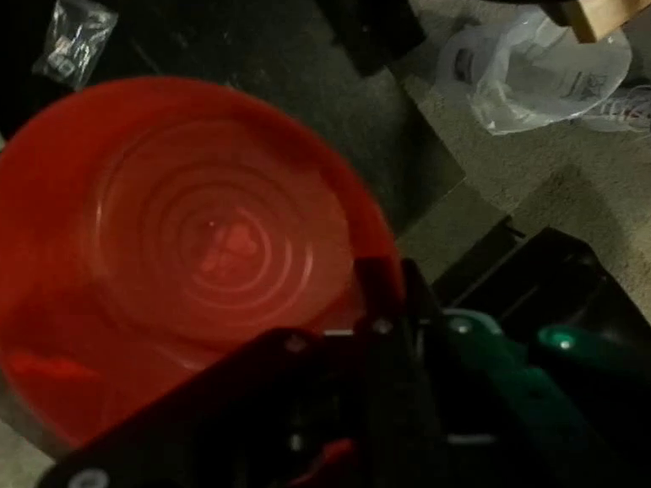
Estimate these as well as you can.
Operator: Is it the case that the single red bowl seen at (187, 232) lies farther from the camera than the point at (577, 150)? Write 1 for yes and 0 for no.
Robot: 0
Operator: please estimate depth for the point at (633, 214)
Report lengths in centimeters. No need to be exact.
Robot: Depth: 161 centimeters.
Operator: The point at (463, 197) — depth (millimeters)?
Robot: Depth: 1486 millimeters.
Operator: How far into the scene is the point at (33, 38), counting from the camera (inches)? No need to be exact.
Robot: Maybe 32 inches.
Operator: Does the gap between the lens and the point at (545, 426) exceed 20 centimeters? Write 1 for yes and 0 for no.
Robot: 0
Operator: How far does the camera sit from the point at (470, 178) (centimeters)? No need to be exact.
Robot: Roughly 148 centimeters from the viewpoint.
